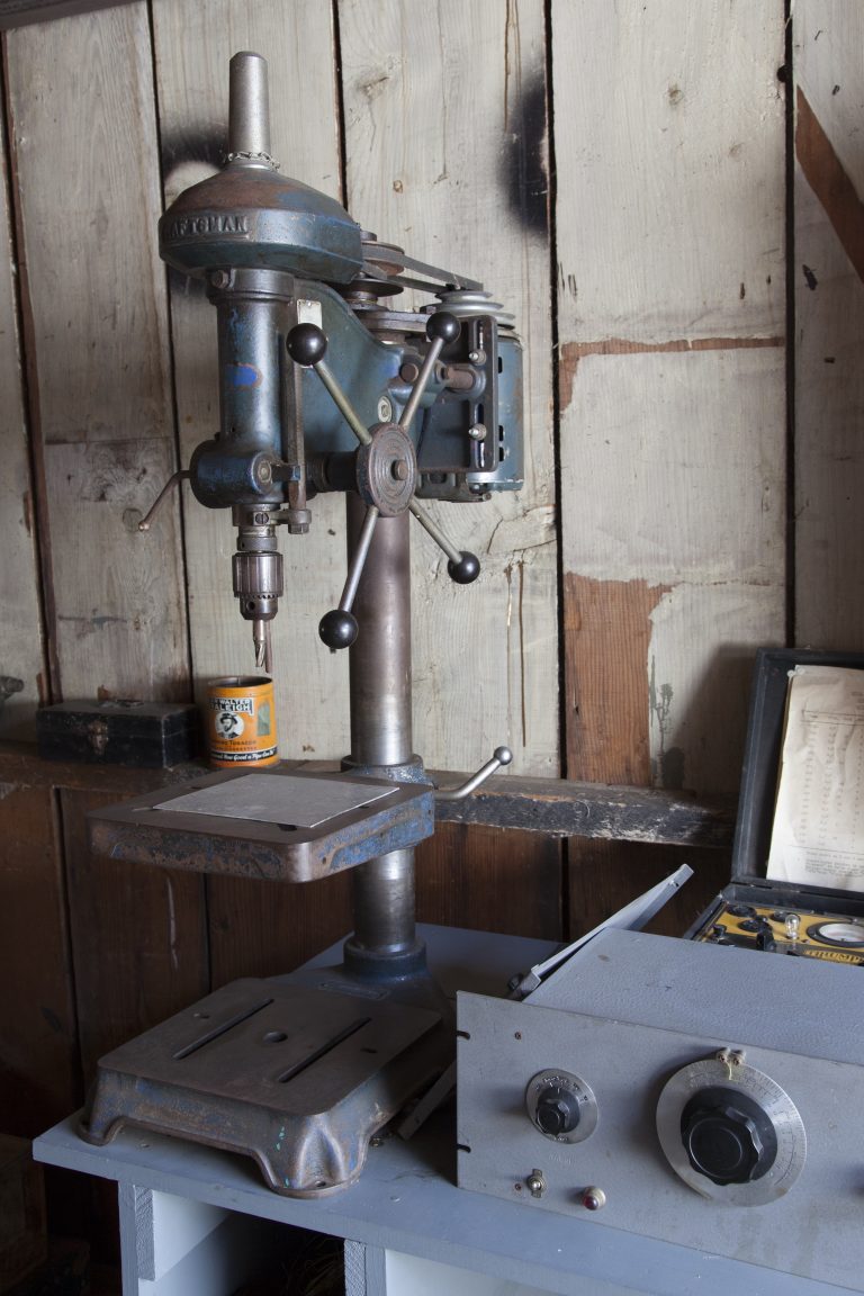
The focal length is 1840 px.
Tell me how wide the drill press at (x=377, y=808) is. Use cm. ~33.9 cm.
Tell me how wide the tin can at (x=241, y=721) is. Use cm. ~7.1 cm.
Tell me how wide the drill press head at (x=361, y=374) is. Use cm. ~27.5 cm.
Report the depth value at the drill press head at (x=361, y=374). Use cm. ~153.5 cm.
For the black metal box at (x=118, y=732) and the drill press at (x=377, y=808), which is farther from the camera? The black metal box.
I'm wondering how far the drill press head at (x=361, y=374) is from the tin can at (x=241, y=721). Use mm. ~509 mm.
